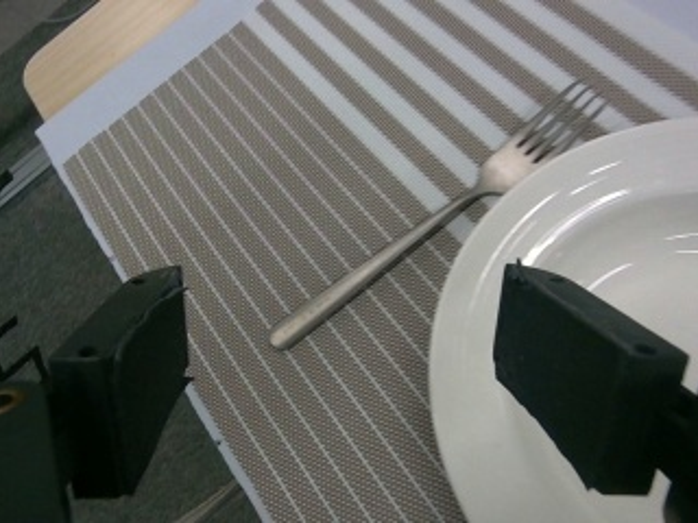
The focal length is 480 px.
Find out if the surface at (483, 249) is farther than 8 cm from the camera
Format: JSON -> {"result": true}
